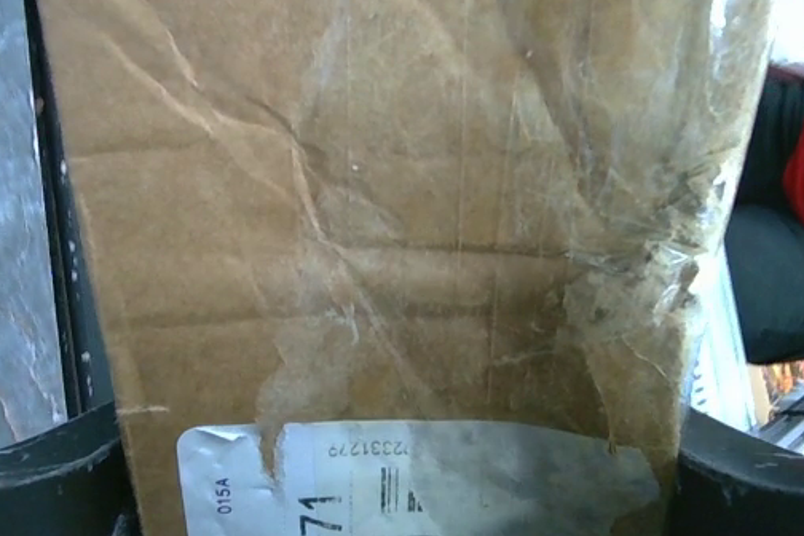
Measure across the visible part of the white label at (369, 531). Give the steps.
Actual size ≈ 5.5 cm
Edges: (189, 531), (608, 531)
Apparent size = 608 − 189 = 419 px
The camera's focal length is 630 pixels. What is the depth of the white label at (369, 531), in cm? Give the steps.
Depth = focal length × actual size ÷ apparent size = 630 × 5.5 ÷ 419 = 8.3 cm
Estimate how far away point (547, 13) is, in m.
0.060
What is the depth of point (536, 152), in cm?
6.5
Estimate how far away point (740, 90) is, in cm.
6.4
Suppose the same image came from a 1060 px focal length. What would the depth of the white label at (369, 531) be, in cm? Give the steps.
Depth = focal length × actual size ÷ apparent size = 1060 × 5.5 ÷ 419 = 13.9 cm
